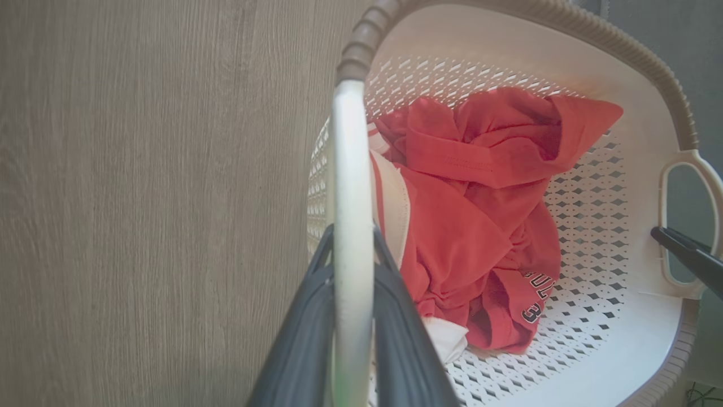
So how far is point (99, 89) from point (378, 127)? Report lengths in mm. 299
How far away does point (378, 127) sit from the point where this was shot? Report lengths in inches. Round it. 8
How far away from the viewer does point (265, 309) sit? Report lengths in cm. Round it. 36
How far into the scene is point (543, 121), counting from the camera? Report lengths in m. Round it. 0.21
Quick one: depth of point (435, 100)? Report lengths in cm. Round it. 21
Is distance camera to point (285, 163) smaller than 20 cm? No
